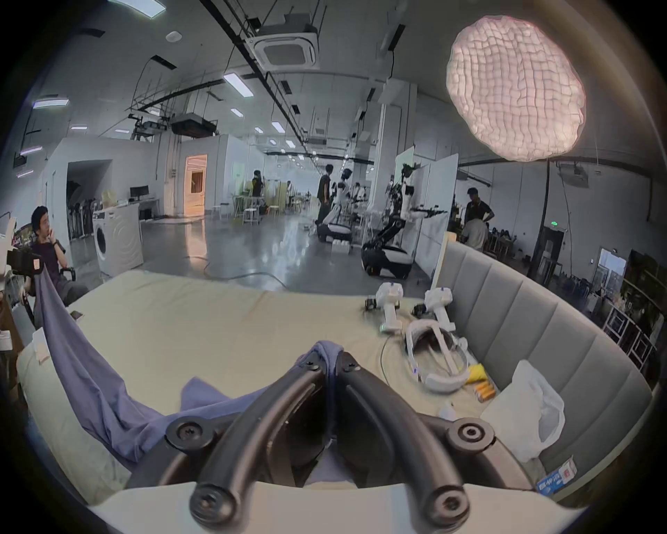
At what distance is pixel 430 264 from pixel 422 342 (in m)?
2.240

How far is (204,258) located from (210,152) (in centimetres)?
536.1

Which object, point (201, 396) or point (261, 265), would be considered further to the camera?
point (261, 265)

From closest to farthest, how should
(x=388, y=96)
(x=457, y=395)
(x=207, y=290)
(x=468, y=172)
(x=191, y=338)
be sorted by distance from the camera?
(x=457, y=395) → (x=191, y=338) → (x=207, y=290) → (x=388, y=96) → (x=468, y=172)

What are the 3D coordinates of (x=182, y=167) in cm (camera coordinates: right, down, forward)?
(-554.9, -367.1, 520.6)

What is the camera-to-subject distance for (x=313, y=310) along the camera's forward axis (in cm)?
83.5

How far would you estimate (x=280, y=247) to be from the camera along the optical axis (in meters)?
3.392

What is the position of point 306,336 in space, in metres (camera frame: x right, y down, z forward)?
(-0.096, 0.246, 0.669)

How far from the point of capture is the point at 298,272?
2.498m

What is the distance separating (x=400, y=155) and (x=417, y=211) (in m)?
2.146

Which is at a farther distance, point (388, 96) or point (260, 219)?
point (260, 219)

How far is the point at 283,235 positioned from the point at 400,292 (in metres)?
3.808

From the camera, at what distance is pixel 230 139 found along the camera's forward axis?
530.5cm

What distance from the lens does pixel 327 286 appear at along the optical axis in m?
2.179

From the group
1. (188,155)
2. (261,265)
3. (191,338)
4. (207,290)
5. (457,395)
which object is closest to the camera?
(457,395)

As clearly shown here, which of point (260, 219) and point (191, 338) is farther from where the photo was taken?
point (260, 219)

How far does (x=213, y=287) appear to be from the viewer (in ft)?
2.892

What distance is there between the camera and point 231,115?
4.997m

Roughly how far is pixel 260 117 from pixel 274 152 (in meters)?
1.486

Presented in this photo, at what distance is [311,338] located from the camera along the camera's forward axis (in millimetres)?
661

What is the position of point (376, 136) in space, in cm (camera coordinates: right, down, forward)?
(144.2, -444.9, 567.3)

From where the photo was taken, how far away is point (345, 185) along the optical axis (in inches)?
141.71

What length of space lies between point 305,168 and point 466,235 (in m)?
5.773
